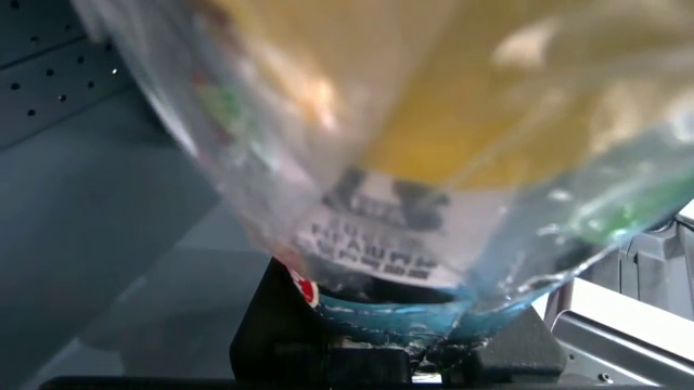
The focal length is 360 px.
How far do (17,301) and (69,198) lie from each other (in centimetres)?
7.3

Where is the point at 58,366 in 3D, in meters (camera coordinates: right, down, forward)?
(-0.149, 0.087, 0.181)

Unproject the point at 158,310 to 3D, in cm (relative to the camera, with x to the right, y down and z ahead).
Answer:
(-11.3, 6.7, 21.2)

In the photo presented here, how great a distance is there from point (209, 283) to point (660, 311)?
45.1 cm

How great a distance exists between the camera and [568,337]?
38.1 cm

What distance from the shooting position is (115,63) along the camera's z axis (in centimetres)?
31.1

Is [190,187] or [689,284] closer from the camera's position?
[190,187]

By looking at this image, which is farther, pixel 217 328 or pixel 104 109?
pixel 104 109

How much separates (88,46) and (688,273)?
662mm

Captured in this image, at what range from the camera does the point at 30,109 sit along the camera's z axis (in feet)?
0.841

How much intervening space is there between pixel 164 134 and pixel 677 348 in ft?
1.721

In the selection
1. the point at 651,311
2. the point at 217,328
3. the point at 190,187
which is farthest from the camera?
the point at 651,311

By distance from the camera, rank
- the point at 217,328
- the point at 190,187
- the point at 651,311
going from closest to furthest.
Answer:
the point at 217,328
the point at 190,187
the point at 651,311

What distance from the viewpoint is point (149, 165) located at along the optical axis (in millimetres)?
274

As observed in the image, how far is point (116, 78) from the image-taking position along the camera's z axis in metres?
0.316

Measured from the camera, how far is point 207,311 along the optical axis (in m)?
0.219

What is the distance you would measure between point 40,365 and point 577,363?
0.454 metres

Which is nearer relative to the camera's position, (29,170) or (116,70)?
(29,170)

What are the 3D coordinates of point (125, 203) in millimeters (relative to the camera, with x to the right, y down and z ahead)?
(-156, 2, 249)

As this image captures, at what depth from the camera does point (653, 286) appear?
0.401 m

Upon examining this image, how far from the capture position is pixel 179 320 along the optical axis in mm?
211

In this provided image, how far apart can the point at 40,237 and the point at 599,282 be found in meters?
0.522

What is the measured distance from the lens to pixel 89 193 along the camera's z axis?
0.805ft
